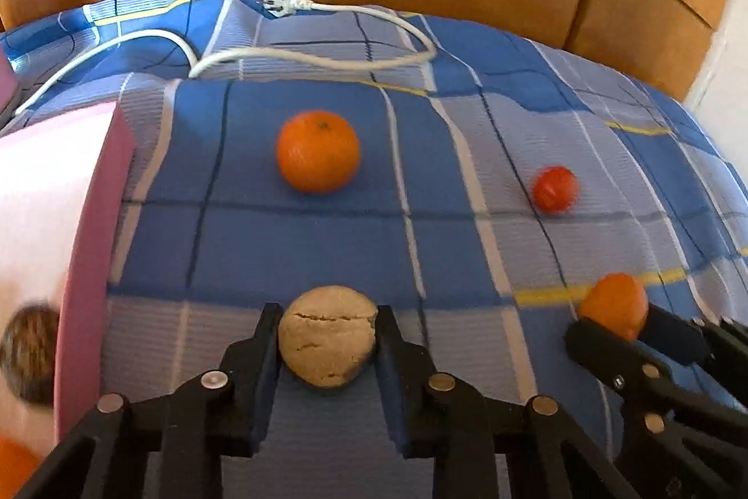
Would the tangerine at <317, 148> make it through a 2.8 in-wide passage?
Yep

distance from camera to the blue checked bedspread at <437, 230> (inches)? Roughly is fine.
Approximately 6 in

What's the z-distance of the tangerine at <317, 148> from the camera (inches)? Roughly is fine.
Approximately 6 in

